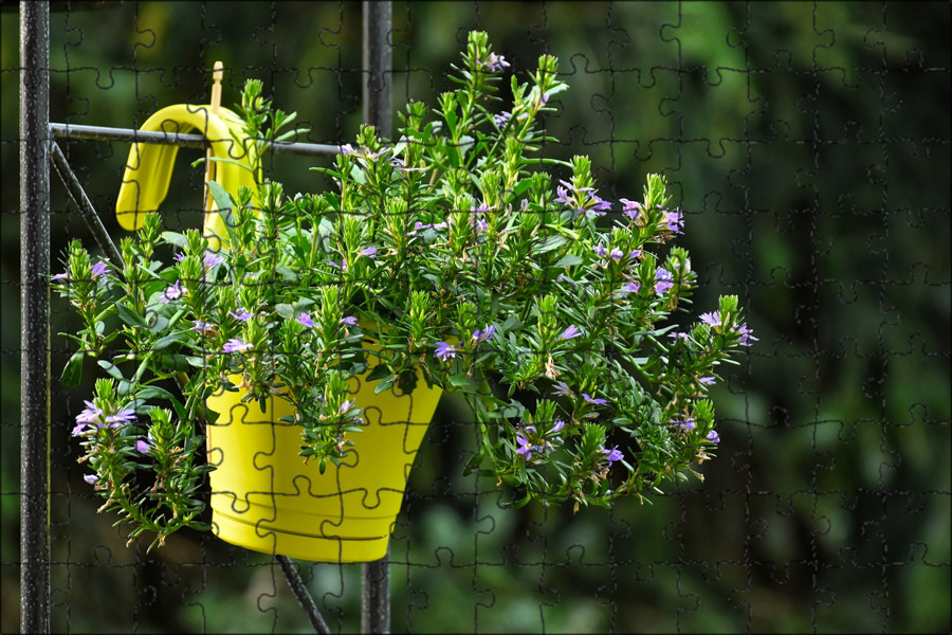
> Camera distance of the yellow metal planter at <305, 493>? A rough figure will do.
100 centimetres
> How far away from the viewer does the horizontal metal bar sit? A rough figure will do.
106 centimetres
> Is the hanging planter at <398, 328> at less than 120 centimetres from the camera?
yes
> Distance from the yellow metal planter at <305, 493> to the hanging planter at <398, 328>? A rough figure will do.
13 centimetres
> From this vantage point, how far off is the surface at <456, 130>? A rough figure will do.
103 centimetres
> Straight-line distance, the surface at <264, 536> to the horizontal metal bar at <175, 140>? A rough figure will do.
27 centimetres
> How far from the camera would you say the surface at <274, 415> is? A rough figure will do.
100 centimetres
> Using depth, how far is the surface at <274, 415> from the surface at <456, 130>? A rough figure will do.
22 centimetres
